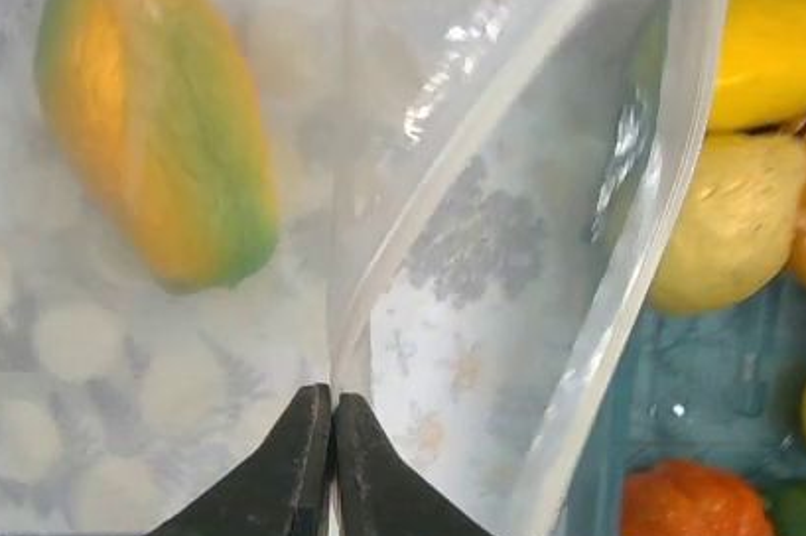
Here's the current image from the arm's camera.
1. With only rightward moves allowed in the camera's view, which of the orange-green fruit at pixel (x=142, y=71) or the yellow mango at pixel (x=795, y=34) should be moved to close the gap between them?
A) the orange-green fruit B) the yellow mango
A
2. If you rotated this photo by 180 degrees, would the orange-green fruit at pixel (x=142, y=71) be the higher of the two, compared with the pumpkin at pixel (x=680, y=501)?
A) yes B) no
B
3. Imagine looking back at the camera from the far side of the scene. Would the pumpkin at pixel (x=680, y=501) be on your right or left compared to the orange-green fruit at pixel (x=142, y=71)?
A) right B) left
B
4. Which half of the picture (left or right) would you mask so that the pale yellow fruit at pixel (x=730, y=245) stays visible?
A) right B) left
B
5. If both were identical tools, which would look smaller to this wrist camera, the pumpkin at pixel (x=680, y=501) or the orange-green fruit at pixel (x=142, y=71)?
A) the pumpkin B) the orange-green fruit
A
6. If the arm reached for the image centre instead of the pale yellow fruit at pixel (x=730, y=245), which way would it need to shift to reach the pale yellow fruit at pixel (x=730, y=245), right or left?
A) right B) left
A
